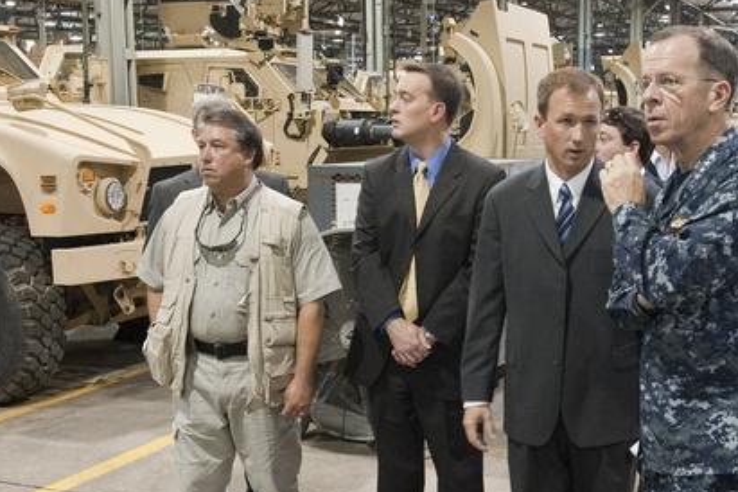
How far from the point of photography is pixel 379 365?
12.6 ft

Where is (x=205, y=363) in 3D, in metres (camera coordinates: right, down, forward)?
(-0.56, 0.41, 3.79)

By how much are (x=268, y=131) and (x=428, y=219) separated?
7.72 metres

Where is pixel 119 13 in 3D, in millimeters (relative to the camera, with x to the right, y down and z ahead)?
(-2282, -2105, 10369)

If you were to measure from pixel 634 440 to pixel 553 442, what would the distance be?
0.78 feet

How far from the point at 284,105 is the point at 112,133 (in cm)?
405

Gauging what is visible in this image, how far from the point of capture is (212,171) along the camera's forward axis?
370cm

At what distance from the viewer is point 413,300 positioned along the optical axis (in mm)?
3999

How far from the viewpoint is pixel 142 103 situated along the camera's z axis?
11830 millimetres

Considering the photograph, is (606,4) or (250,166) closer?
(250,166)

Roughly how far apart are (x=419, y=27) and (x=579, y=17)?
13557 millimetres

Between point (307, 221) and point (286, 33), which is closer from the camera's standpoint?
point (307, 221)

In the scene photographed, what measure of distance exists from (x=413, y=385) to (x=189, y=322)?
0.80m

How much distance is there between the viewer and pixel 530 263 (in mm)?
3166

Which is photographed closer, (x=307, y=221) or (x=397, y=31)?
(x=307, y=221)

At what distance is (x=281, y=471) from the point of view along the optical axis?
3.85m

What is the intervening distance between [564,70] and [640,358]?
3.32 feet

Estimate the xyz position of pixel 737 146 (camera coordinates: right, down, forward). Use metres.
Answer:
(0.83, -0.22, 2.50)

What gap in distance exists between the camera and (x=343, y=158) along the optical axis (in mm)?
11890

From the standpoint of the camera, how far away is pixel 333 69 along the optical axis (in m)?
13.8

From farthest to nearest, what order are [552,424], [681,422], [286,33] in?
1. [286,33]
2. [552,424]
3. [681,422]

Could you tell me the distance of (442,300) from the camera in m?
3.68

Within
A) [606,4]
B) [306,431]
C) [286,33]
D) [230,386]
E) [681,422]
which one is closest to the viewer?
[681,422]
